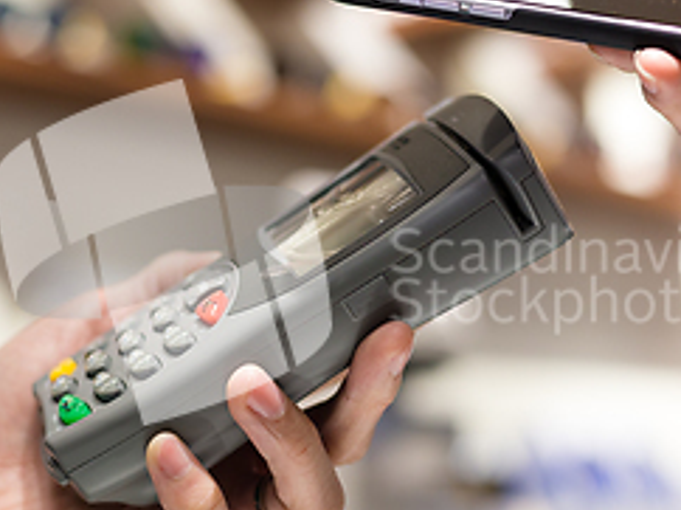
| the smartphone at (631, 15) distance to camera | 0.472 m |
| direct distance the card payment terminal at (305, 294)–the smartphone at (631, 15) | 0.112 m |
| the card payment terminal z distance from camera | 0.486 m |
